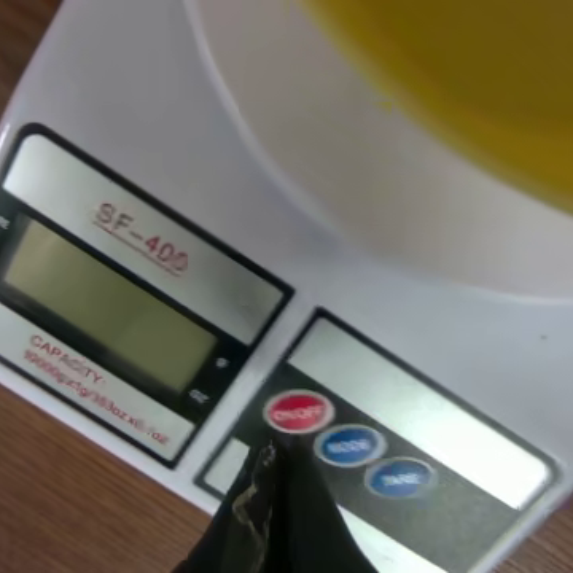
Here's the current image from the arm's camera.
1. Report the depth value at the scale seen at (171, 304).
Options: 2 inches | 1 inch | 5 inches | 9 inches
5 inches
2. wondering how long the display seen at (54, 272) is
Options: 4 inches | 17 inches | 2 inches | 8 inches
2 inches
